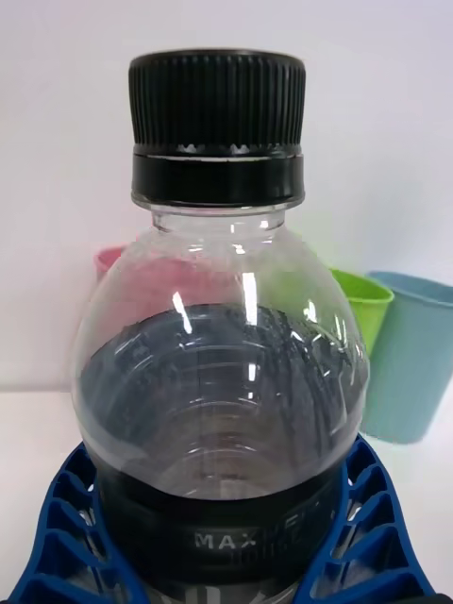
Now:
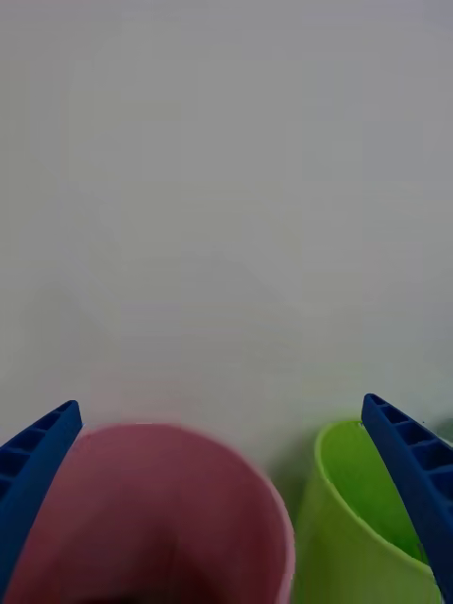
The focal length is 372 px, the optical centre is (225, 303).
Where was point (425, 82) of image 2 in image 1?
[325, 40]
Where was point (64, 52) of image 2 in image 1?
[122, 26]
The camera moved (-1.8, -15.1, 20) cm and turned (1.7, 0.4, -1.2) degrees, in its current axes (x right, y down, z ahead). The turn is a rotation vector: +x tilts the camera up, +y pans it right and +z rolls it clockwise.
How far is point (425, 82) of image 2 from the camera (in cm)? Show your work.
Match in image 1: (325, 40)
Lens distortion: small
With the camera's turn undone = (325, 40) rotated by (-1.7, -0.4, 1.2) degrees = (325, 59)
Disparity in x = 325 - 425 = -100 px
Pixels from centre = 325 - 225 = 100 px
Depth = (focal length × move right - pixels from centre × move ahead) / disparity = (372 × (-1.8) - 100 × 20) / (-100) = (-669.6 - 2000) / (-100) = -2669.6 / (-100) = 26.7 cm
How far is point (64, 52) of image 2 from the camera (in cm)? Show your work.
Match in image 1: (122, 26)
Lens distortion: small
With the camera's turn undone = (122, 26) rotated by (-1.7, -0.4, 1.2) degrees = (127, 40)
Disparity in x = 127 - 64 = 63 px
Pixels from centre = 127 - 225 = -98 px
Depth = (focal length × move right - pixels from centre × move ahead) / disparity = (372 × (-1.8) - (-98) × 20) / 63 = (-669.6 - (-1960)) / 63 = 1290.4 / 63 = 20.5 cm
